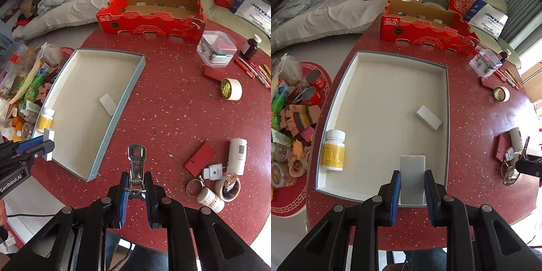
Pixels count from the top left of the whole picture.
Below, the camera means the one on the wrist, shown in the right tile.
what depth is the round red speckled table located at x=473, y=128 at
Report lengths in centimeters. Approximately 26.8 cm
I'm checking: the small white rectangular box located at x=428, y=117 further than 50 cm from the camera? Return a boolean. False
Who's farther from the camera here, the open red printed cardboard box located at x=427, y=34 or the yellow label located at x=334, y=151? The open red printed cardboard box
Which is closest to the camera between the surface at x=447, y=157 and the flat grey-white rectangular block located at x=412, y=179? The flat grey-white rectangular block located at x=412, y=179
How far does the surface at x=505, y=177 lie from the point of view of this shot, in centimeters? Approximately 15.3 cm
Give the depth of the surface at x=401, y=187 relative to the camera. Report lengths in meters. Approximately 0.114 m
